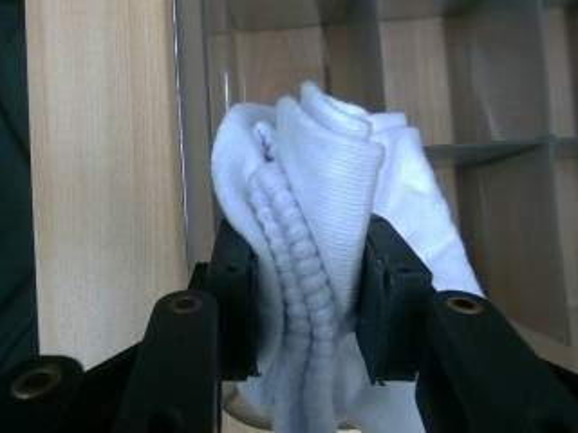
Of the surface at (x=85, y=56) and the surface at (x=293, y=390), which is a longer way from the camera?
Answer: The surface at (x=85, y=56)
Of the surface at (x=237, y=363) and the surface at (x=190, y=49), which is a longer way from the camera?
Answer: The surface at (x=190, y=49)
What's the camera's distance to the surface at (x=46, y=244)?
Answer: 18.5 centimetres
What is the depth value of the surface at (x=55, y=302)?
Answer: 18.4 centimetres
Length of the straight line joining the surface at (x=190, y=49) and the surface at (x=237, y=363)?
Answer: 8.7 centimetres
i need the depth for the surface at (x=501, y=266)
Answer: 18.3 centimetres
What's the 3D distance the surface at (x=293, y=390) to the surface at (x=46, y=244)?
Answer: 15.5 centimetres
